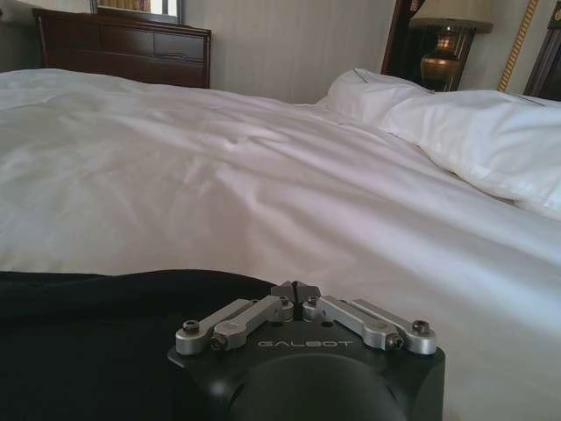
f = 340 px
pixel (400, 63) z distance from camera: 2.99 metres.
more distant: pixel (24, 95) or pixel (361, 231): Pixel (24, 95).
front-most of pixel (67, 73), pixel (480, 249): Pixel (480, 249).
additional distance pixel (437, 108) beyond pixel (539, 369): 0.42 metres.
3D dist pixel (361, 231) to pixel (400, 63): 3.14 metres.
